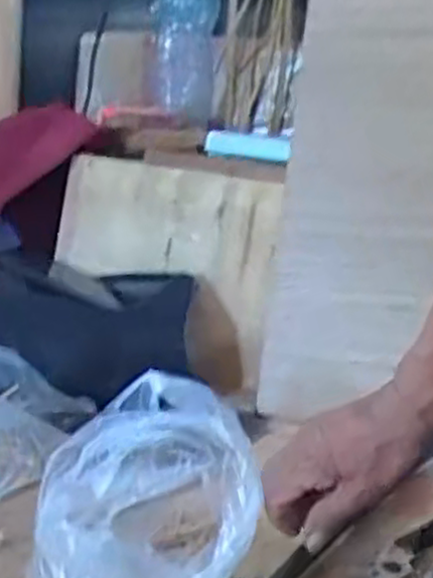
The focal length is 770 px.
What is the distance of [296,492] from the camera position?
48.7 centimetres

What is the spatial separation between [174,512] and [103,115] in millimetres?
488

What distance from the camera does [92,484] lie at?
0.492 meters

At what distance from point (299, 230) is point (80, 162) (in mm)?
260

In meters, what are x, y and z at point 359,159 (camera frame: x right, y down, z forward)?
(0.135, -0.121, 0.756)

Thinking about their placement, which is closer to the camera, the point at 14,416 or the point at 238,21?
the point at 14,416

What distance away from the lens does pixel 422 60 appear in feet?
2.449

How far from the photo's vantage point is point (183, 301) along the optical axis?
0.817m

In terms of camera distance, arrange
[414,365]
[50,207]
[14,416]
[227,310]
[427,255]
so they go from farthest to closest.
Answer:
1. [50,207]
2. [227,310]
3. [427,255]
4. [14,416]
5. [414,365]

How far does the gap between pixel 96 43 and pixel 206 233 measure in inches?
15.06

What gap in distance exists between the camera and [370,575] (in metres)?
0.498

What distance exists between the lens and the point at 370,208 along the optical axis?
75.4 centimetres

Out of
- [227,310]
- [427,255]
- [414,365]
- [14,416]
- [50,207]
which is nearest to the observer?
[414,365]

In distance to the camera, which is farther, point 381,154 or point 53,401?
point 381,154

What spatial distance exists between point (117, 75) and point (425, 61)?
47.0 cm

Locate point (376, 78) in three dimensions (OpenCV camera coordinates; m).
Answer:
(0.149, -0.195, 0.756)

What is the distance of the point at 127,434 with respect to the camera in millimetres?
515

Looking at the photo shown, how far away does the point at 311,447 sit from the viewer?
484 mm

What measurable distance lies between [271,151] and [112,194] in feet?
0.585

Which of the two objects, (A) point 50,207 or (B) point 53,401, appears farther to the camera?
(A) point 50,207

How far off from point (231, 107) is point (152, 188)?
0.188m

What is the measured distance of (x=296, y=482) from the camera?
19.10 inches

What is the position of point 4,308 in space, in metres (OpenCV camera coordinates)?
(-0.208, 0.019, 0.751)
